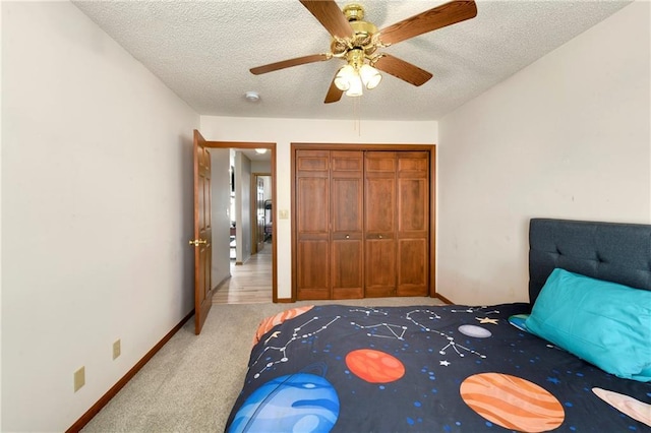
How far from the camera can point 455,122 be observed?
326 centimetres

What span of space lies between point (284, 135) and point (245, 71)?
49.3 inches

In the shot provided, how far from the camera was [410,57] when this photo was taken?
2.11m

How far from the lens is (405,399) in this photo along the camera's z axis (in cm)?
94

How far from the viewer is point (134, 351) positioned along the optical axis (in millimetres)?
2070

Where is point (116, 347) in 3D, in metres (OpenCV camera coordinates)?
(-1.46, 0.91, 1.86)

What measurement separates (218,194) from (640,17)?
14.9 ft

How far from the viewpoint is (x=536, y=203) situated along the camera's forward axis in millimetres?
2131

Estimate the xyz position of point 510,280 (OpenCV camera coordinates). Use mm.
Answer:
(1666, 574, 2410)

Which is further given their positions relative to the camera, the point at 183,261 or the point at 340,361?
the point at 183,261

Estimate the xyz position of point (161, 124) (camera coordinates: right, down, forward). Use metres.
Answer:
(-1.53, -0.86, 2.49)

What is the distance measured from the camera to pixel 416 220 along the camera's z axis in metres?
3.74

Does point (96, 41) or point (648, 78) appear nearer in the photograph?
point (648, 78)

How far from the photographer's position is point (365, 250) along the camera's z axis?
3.69m

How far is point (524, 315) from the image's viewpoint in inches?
65.1

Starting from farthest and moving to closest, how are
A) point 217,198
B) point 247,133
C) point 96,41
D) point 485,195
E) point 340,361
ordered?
point 217,198, point 247,133, point 485,195, point 96,41, point 340,361

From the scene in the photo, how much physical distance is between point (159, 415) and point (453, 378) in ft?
5.77

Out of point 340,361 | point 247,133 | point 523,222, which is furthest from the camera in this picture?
point 247,133

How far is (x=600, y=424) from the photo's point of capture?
2.71 feet

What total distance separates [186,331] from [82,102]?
2219mm

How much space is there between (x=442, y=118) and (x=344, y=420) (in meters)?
3.67

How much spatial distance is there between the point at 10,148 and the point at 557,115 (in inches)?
127

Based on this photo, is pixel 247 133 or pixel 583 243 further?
pixel 247 133
